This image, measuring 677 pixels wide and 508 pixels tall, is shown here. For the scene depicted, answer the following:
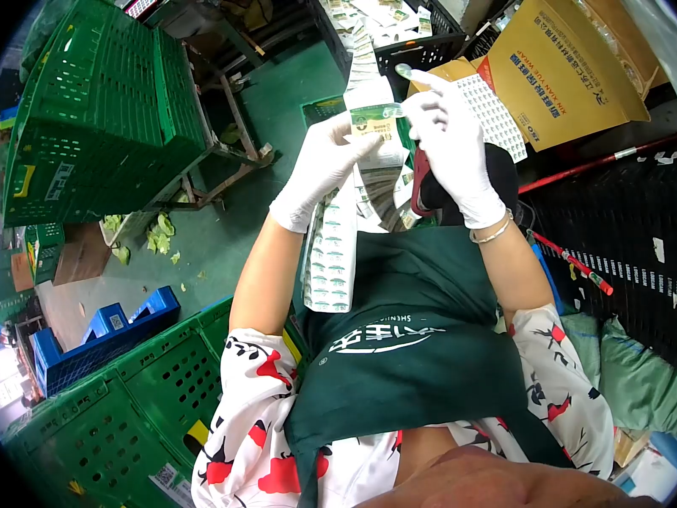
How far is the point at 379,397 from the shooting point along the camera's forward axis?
0.202 metres

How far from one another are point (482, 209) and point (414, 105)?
0.131 m

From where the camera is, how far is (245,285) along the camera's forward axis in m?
0.327

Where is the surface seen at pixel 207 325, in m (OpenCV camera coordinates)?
(-0.260, 0.142, 0.456)

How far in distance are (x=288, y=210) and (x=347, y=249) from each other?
0.091m

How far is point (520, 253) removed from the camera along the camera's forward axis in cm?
25.9

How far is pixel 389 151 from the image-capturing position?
29.0 centimetres

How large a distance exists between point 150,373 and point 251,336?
6.94 inches

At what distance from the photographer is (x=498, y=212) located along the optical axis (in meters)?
0.245

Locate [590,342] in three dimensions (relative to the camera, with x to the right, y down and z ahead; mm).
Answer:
(1054, 381, 656)

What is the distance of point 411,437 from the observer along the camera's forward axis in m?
0.184

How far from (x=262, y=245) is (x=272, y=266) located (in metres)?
0.028

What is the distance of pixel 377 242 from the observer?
509mm

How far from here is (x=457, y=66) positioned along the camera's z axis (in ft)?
1.955

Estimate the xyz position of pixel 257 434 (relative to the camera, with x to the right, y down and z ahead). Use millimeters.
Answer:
(-75, 162, 187)

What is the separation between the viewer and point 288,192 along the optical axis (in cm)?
28.7
